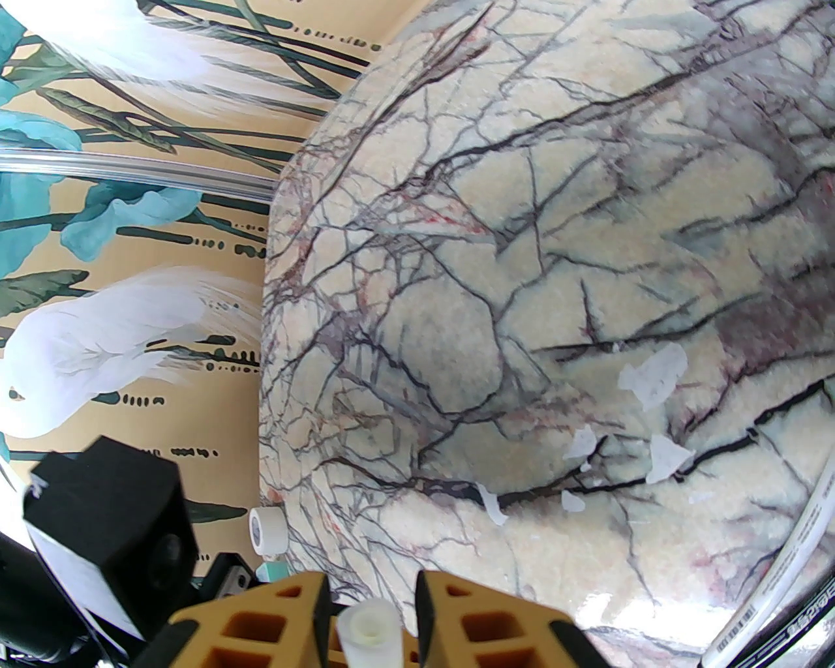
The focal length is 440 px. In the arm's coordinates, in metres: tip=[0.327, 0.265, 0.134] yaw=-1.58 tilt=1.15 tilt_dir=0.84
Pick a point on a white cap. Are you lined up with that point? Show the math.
White cap: pixel (368, 633)
Spot straight below the gripper: (643, 474)
Offset right in the image ~ -0.005 m
Offset up in the image ~ -0.023 m
Image right, in the arm's axes = (cos(yaw), sin(yaw)) = (cos(-1.58), sin(-1.58)) = (-0.009, -1.000)
Image up, in the arm's axes = (-sin(yaw), cos(yaw)) = (1.000, -0.009)
Move = offset right * image right + offset up * image up = -0.005 * (-0.009, -1.000) + (-0.023) * (1.000, -0.009) = (-0.023, 0.005) m
Goal = tip + move = (0.327, 0.265) + (-0.023, 0.005) = (0.304, 0.270) m
Distance to move = sqrt((-0.023)**2 + 0.005**2) = 0.024 m
Lined up (within 0.02 m)? 0.024 >= 0.02, so no
